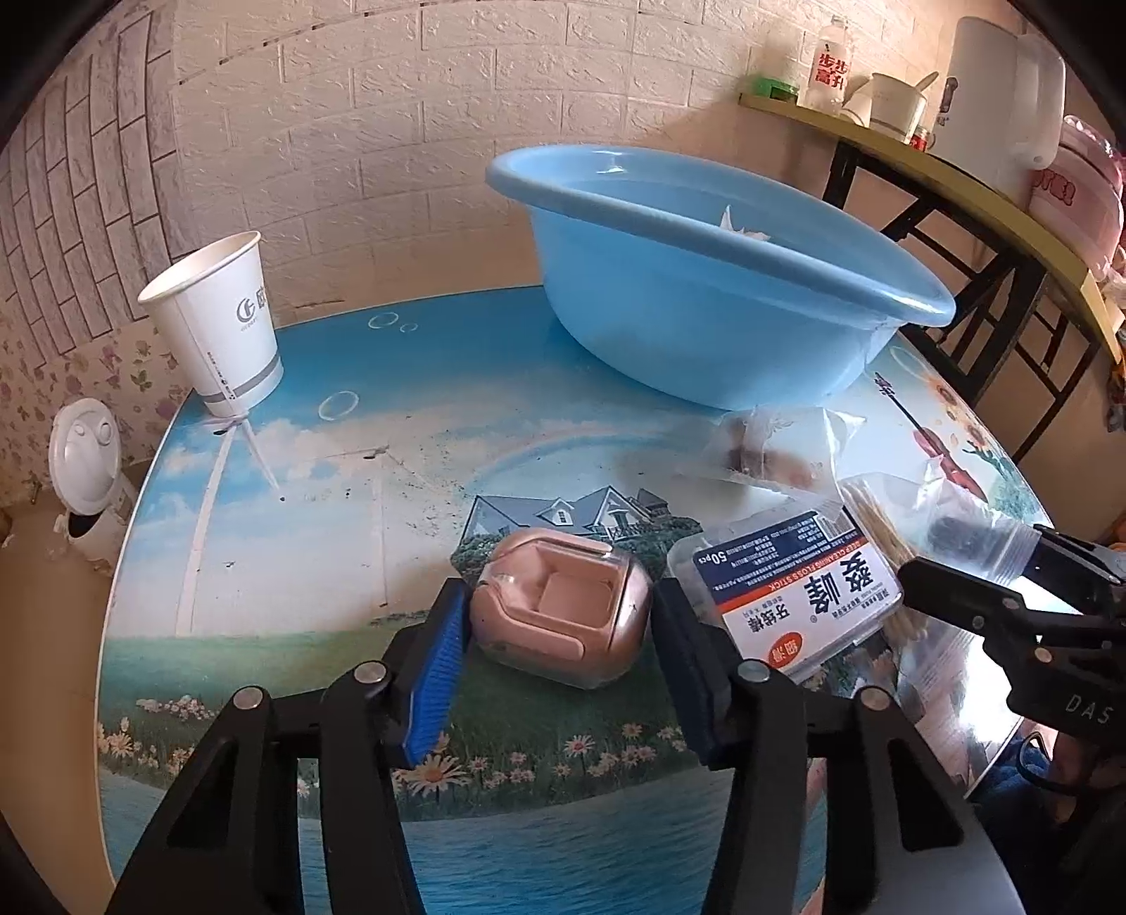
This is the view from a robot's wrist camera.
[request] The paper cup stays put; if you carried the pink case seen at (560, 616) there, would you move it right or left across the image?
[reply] Left.
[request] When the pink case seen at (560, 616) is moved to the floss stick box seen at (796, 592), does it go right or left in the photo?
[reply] Right.
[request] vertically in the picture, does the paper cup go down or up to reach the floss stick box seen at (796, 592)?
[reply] Down.
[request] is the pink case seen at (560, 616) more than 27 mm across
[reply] Yes.
